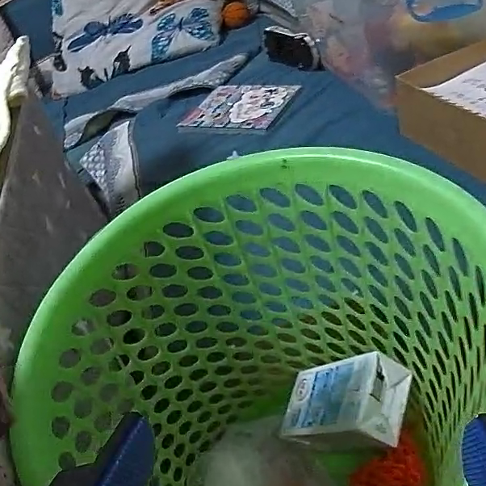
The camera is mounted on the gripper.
1. Starting from the middle of the photo, should the arm slide right or left to touch the small milk carton at pixel (347,399)?
Right
2. Hit the green basket at pixel (142,286) from its left side, as seen in the image: would it move toward the picture's middle?
Yes
